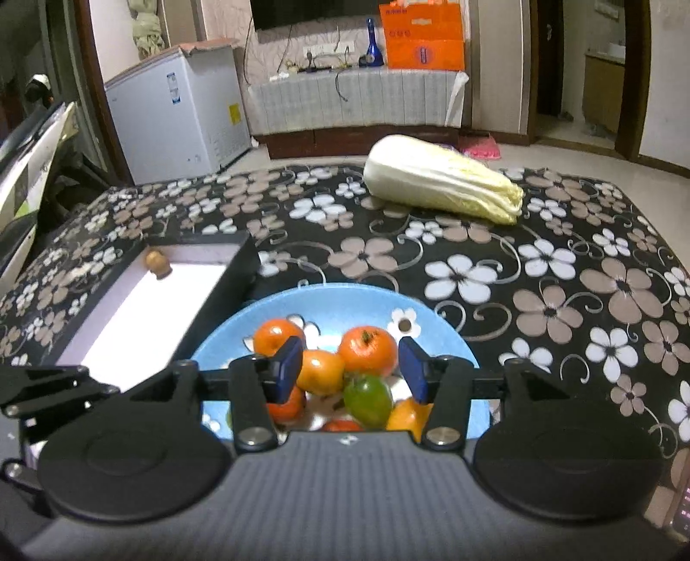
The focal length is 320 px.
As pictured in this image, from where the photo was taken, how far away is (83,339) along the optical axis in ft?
0.831

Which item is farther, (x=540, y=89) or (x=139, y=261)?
(x=540, y=89)

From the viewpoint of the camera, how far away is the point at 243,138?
208.5cm

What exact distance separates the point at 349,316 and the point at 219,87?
204.2cm

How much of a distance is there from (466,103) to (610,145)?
149.4 cm

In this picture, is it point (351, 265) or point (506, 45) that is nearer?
point (351, 265)

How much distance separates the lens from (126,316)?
0.298 metres

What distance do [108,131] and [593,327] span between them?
102.15 inches

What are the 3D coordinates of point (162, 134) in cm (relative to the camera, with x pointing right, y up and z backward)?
(-119.0, 82.9, -165.8)

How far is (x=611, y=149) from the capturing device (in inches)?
70.25

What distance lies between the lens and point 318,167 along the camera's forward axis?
549 millimetres

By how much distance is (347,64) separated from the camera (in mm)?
1749

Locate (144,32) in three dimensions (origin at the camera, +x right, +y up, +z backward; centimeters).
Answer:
(-154.9, 176.0, -154.3)

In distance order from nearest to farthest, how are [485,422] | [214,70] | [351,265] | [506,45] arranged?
[485,422] → [351,265] → [506,45] → [214,70]

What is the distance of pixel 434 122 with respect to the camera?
154.7 cm

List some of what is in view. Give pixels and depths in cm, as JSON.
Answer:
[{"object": "oranges", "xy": [367, 350], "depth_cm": 19.9}]

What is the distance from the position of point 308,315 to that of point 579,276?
27.5 centimetres

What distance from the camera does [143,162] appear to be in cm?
181.7
